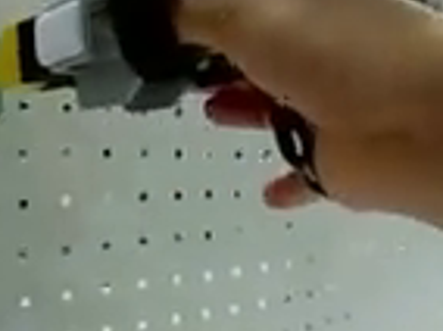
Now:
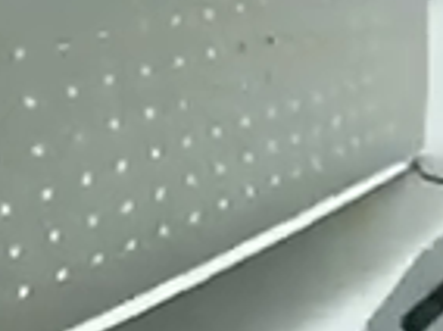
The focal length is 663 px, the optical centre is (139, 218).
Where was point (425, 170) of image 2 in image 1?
out of view
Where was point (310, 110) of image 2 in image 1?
out of view
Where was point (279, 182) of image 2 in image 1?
out of view
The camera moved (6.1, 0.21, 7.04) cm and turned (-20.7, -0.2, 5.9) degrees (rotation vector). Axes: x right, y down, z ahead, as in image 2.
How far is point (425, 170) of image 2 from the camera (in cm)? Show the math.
Match in image 1: out of view, so can't triangulate
Depth ≈ 58.0 cm
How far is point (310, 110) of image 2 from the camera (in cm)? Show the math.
Match in image 1: out of view, so can't triangulate
Depth ≈ 47.4 cm
